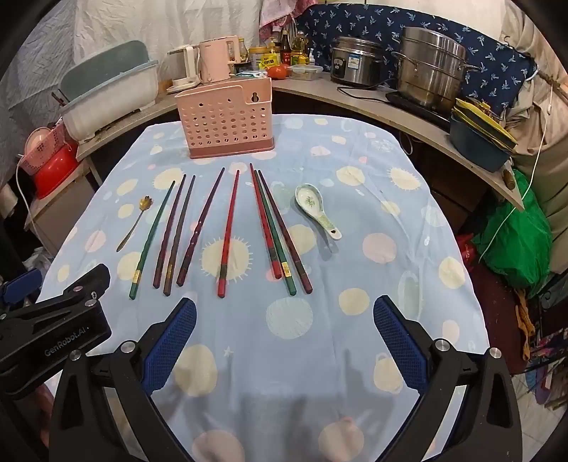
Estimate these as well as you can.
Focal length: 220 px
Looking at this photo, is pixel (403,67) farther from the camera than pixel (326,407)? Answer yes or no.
Yes
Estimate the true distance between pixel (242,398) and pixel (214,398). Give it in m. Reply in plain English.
The estimated distance from pixel (214,398) to pixel (242,398) is 0.027 meters.
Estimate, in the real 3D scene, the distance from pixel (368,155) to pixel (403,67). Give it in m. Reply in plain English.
Going straight from pixel (368,155) to pixel (403,67) covers 0.560 meters.
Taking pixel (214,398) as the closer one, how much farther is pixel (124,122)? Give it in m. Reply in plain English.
Relative to the camera, pixel (124,122) is deeper than pixel (214,398) by 0.373 meters.
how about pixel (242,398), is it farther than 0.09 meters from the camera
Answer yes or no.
Yes
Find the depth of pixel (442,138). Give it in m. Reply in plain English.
Pixel (442,138) is at a depth of 0.514 meters.
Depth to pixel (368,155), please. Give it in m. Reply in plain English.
From where the picture was taken, pixel (368,155) is about 0.408 meters away.
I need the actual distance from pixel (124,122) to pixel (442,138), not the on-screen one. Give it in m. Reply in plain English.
Measured in 3D, the distance from pixel (124,122) to pixel (442,138) is 1.064 meters.
